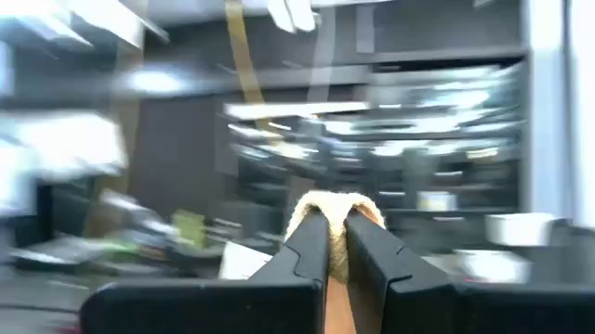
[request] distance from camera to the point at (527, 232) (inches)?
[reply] 72.1 in
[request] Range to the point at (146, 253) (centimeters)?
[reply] 245.6 cm
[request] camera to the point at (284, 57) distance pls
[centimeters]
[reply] 316.9 cm
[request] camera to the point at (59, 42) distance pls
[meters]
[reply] 2.829 m
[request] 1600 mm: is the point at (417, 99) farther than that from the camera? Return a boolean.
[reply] true
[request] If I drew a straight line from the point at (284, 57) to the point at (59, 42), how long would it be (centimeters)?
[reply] 214.9 cm
